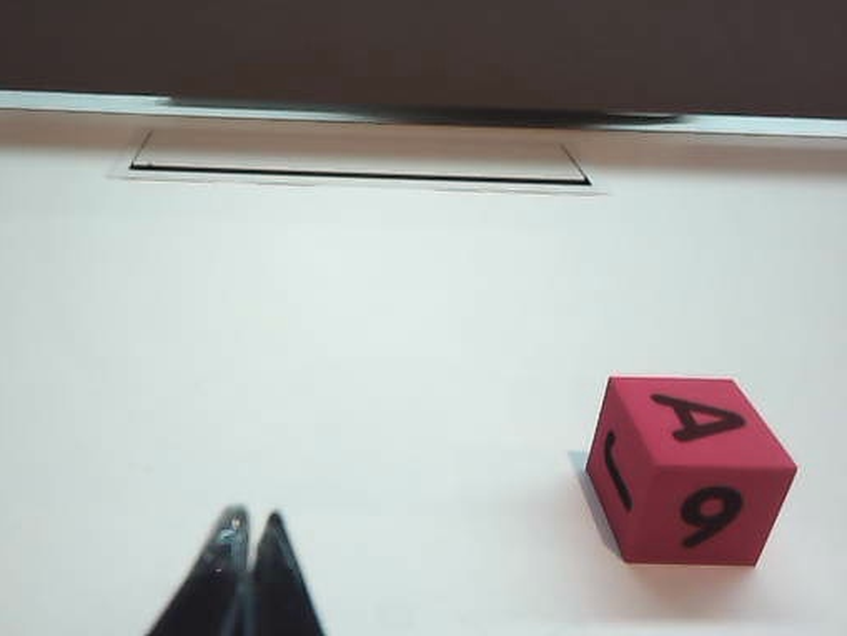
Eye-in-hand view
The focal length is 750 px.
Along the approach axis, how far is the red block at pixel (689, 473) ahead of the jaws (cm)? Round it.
roughly 13 centimeters

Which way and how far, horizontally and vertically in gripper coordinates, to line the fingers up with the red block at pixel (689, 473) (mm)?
136 millimeters right / 124 millimeters down

